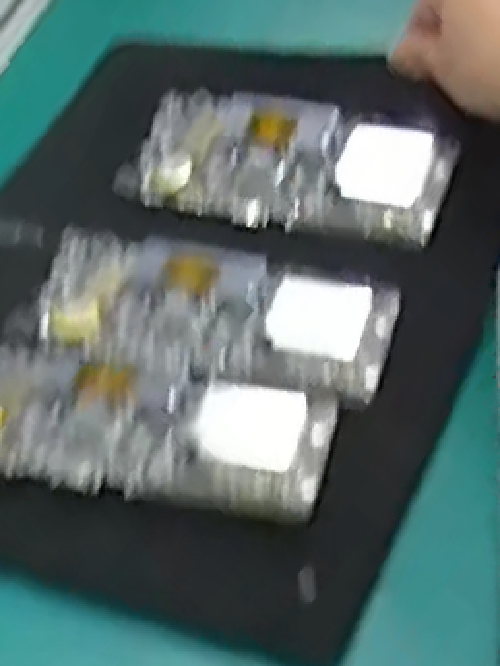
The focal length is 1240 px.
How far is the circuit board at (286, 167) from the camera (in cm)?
59.2
